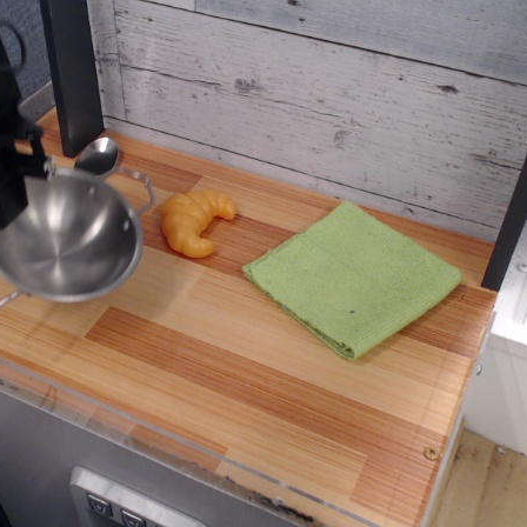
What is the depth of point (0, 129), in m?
0.392
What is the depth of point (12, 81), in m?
0.413
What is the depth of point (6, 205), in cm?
42.2
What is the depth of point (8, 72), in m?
0.409
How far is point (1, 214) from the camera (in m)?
0.427
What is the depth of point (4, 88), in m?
0.408
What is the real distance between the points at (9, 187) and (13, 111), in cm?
4.8
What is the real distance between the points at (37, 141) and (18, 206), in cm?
6.3
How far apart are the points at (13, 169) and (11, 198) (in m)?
0.030
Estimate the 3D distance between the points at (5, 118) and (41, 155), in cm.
3.2
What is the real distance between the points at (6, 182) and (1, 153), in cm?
1.7
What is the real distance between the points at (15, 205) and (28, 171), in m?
0.042
